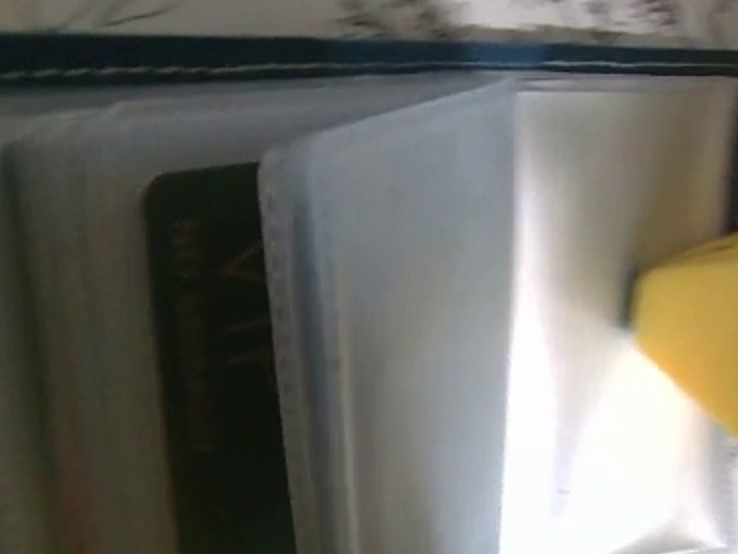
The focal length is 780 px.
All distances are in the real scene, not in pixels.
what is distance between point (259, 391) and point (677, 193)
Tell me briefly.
Roughly 0.091 metres in a straight line.
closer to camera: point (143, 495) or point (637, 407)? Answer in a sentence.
Point (143, 495) sits closer.
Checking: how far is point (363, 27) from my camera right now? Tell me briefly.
Depth: 0.106 metres.
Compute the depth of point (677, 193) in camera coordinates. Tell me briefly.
Approximately 0.149 metres.
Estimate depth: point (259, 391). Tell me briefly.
Approximately 0.105 metres.
